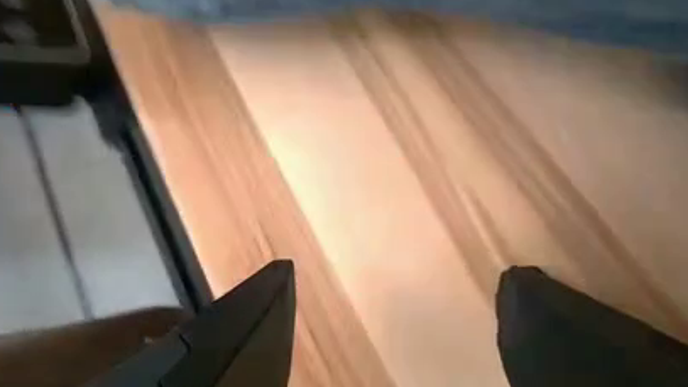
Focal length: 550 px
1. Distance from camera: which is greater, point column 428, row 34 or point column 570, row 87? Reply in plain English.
Between point column 570, row 87 and point column 428, row 34, the one that lies farther from the camera is point column 428, row 34.
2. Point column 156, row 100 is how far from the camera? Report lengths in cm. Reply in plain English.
From the lens, point column 156, row 100 is about 19.5 cm away.
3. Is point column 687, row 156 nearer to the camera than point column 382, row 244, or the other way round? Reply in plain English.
Out of point column 382, row 244 and point column 687, row 156, closest to the camera is point column 687, row 156.
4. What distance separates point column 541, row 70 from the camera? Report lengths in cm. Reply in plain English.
Point column 541, row 70 sits 9.9 cm from the camera.
